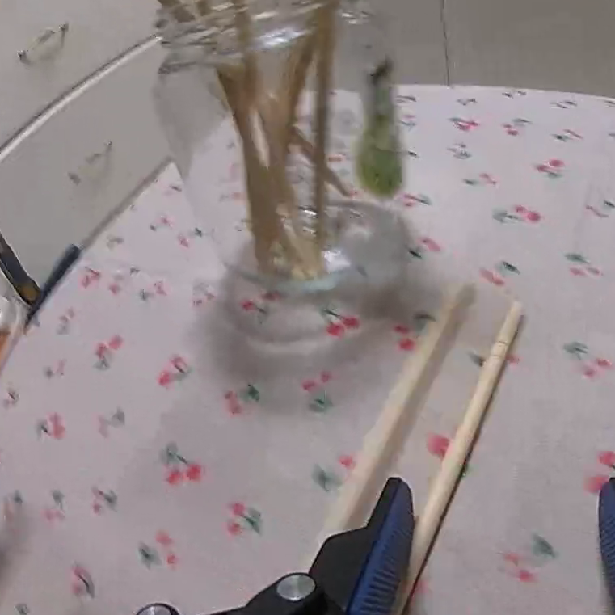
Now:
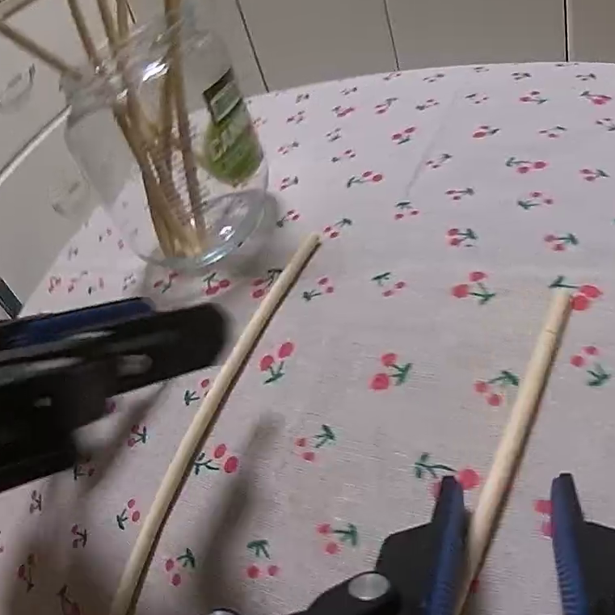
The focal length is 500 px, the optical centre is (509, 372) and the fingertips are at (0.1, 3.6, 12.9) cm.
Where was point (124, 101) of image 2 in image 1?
[240, 64]
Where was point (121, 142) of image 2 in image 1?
[223, 115]
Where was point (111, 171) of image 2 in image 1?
[199, 149]
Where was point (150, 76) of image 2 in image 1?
[283, 40]
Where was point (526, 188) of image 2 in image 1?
out of view
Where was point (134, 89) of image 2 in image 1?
[256, 51]
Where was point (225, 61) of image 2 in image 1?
[377, 41]
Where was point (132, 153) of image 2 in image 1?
[238, 131]
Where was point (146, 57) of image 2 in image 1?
[285, 13]
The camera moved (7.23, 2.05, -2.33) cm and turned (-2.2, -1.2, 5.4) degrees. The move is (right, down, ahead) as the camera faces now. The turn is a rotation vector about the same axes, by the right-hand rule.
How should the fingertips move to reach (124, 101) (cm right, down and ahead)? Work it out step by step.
In image 1: (240, 64)
Lens distortion: too large to triangulate
Estimated depth ≈ 12.6 cm
Right of the camera ≈ -14.7 cm
Down from the camera ≈ -10.4 cm
From the fingertips = (right, down, depth) − fingertips = (-14.7, -10.4, 12.6) − (0.1, 3.6, 12.9) = (-14.8, -14.0, -0.3) cm
Between the fingers? no
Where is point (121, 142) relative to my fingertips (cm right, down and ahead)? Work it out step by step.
In image 1: (223, 115)
Lens distortion: too large to triangulate
Estimated depth ≈ 13.7 cm
Right of the camera ≈ -15.4 cm
Down from the camera ≈ -9.1 cm
From the fingertips = (right, down, depth) − fingertips = (-15.4, -9.1, 13.7) − (0.1, 3.6, 12.9) = (-15.5, -12.7, 0.8) cm
Between the fingers? no
